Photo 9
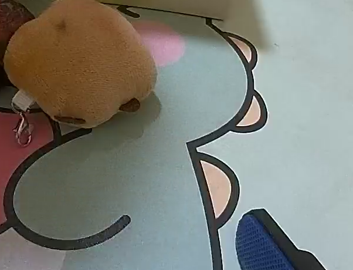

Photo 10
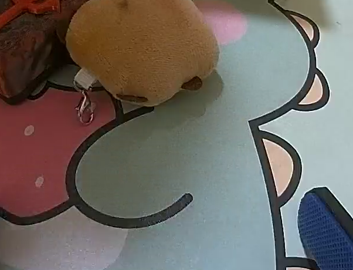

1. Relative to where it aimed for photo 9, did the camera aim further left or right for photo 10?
Left
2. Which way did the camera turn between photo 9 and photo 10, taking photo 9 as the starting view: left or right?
Left
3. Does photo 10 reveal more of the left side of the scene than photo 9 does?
Yes
